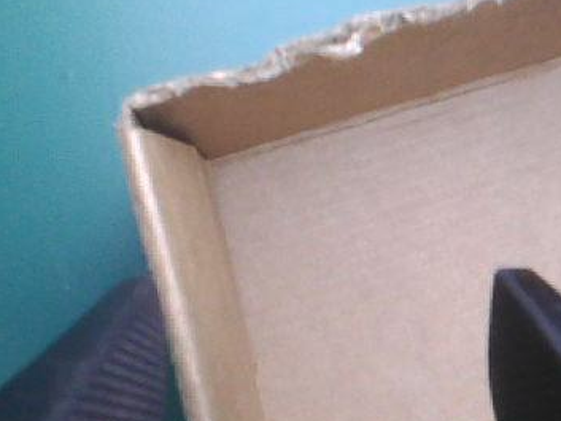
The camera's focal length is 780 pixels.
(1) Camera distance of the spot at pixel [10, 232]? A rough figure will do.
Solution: 242 millimeters.
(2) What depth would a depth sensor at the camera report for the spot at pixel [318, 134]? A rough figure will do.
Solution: 237 millimeters.
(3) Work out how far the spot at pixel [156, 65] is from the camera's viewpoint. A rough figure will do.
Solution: 244 millimeters.
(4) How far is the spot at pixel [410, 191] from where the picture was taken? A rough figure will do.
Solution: 238 millimeters.
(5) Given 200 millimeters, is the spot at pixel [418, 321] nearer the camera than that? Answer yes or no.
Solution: No.
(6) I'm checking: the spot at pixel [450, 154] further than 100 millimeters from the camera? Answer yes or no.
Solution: Yes.
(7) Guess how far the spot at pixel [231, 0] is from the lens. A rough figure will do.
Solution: 244 millimeters.
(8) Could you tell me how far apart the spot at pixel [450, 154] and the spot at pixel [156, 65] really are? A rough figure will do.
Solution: 95 millimeters.
